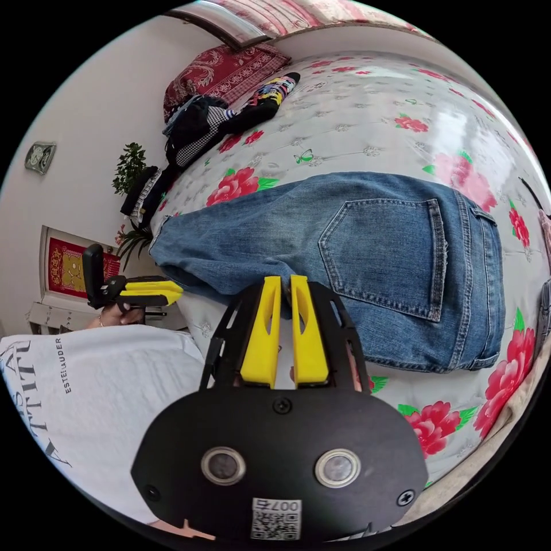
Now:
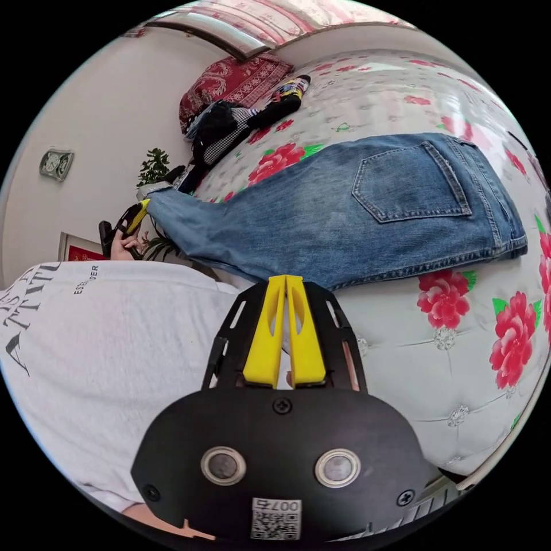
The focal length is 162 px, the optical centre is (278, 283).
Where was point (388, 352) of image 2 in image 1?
hidden
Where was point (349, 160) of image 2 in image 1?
[301, 214]
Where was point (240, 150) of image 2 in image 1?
[209, 158]
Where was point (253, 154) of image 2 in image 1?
[218, 168]
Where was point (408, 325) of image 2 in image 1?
hidden
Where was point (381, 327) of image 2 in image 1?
hidden
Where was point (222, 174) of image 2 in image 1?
[190, 183]
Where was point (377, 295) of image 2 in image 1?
hidden
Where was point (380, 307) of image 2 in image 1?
hidden
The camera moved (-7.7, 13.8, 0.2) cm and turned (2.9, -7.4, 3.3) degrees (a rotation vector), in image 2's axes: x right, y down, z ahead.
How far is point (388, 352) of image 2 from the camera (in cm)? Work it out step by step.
Same point in image 1: hidden, so can't triangulate
Estimated depth ≈ 18.5 cm
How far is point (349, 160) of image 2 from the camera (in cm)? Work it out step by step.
Same point in image 1: (301, 214)
Lens distortion: too large to triangulate
Estimated depth ≈ 24.7 cm
